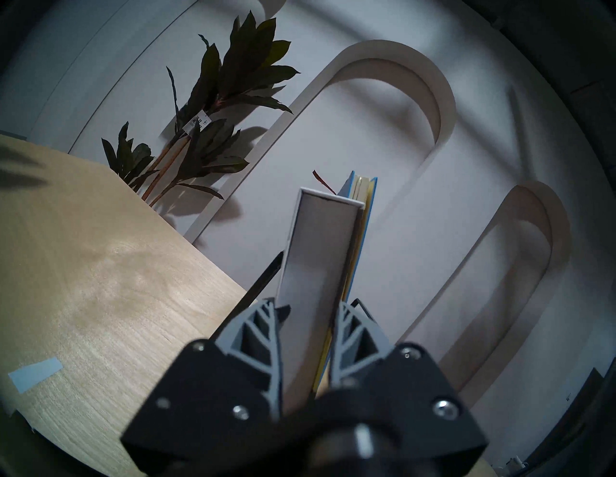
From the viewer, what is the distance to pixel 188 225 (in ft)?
4.078

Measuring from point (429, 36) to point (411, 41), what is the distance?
157mm

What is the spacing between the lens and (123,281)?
0.755ft

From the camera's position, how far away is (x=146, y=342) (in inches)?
7.46

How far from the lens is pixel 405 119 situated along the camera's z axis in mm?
1413

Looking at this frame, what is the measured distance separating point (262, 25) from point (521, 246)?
2035 mm

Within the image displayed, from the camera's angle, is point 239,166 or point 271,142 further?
point 271,142

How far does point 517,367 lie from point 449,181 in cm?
133.7

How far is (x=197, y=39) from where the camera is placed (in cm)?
139.1

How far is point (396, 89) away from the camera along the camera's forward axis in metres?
1.411

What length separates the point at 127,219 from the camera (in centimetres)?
33.9

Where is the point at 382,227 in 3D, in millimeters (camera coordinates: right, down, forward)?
(419, -65, 1247)

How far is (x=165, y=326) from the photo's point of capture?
224mm

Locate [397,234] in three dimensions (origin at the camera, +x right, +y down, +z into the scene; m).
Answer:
(0.503, -0.024, 1.247)

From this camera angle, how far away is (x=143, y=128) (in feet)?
4.569

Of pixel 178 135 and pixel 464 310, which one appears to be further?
pixel 464 310

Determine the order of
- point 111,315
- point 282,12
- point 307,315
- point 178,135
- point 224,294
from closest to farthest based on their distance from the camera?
1. point 307,315
2. point 111,315
3. point 224,294
4. point 178,135
5. point 282,12

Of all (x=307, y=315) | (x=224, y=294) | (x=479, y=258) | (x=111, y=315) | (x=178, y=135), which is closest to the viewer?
(x=307, y=315)

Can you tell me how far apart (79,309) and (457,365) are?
196.9 cm

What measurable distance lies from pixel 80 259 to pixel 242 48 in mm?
1067

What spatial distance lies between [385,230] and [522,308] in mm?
1293

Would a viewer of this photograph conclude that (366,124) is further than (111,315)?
Yes

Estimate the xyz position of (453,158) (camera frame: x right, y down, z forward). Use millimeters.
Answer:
(841, -458, 1233)
